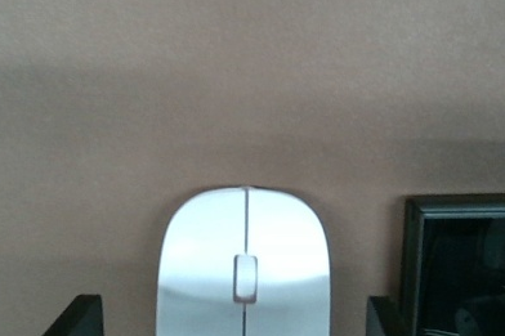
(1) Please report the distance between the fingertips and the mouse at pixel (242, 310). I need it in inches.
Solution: 0.5 in
